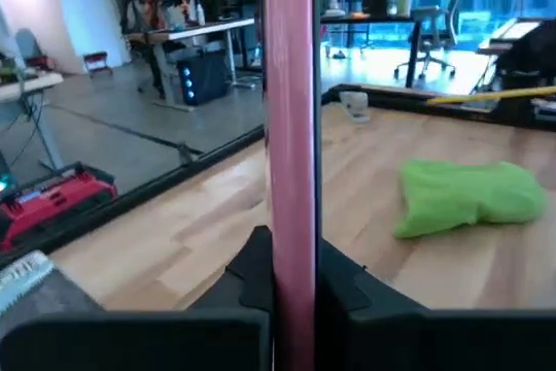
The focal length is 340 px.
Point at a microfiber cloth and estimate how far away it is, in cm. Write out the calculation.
Position in the image: (456, 195)
Edge pixels: (405, 198), (546, 198)
Span in pixels = 546 - 405 = 141 px
Actual span ≈ 16.5 cm
Distance from the camera = focal length · actual span / span in pixels = 340 · 16.5 / 141 = 39.8 cm
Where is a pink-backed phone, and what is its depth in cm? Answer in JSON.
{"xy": [299, 36], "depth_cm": 6.3}
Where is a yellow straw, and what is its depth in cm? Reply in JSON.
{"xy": [544, 91], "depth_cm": 57.2}
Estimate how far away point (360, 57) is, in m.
4.068
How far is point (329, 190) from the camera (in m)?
0.494
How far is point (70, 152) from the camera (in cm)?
257.1
